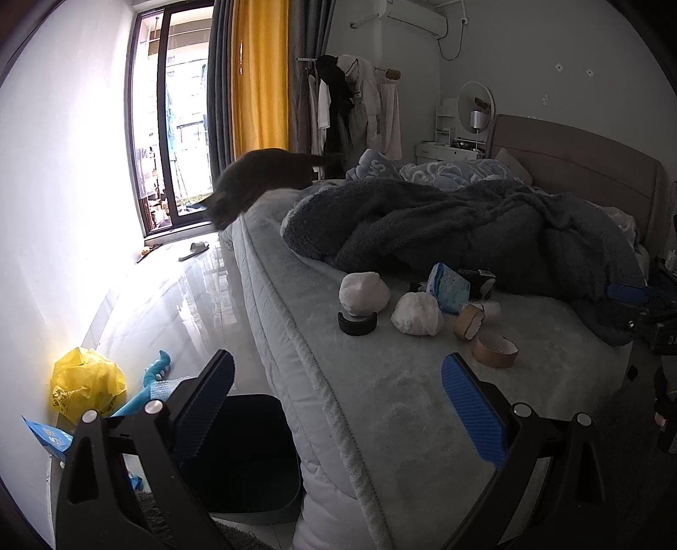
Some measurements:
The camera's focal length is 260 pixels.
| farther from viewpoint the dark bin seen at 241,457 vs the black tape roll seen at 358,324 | dark bin |
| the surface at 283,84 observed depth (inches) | 60.6 |
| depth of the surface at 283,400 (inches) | 13.1 |
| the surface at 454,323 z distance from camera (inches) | 13.2 |
